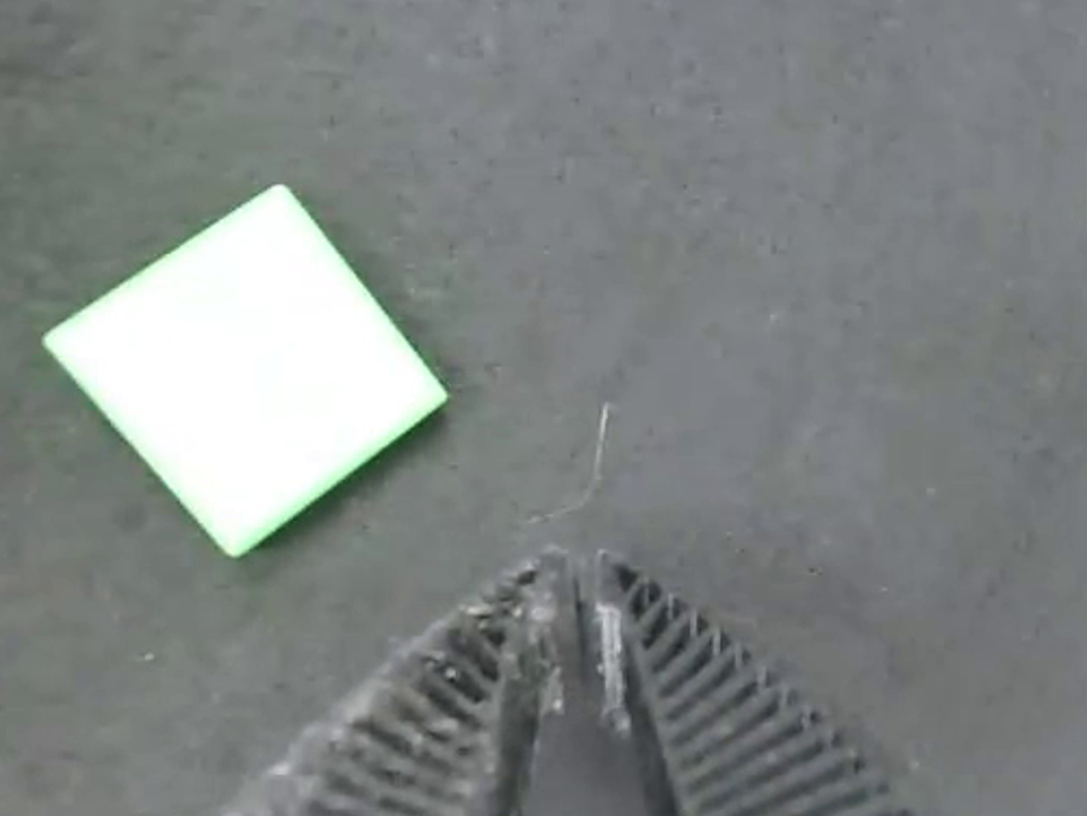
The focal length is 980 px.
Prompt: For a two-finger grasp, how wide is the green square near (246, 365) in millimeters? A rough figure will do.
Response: 37

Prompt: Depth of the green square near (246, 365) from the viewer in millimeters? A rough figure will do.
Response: 135

